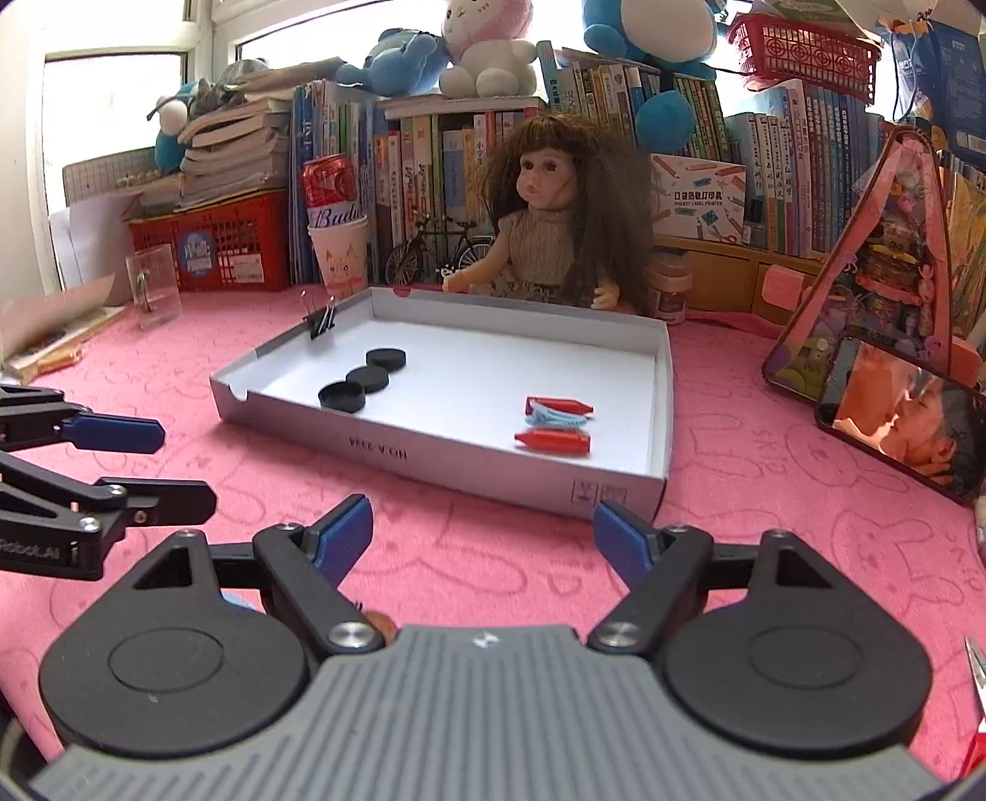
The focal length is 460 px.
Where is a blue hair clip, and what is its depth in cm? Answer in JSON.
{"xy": [542, 418], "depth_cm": 29.0}
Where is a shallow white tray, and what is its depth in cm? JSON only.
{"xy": [447, 418], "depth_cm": 31.1}
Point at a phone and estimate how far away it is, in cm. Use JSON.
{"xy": [881, 402], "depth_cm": 25.3}
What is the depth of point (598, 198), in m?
0.40
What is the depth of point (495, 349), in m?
0.41
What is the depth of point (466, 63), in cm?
52.2
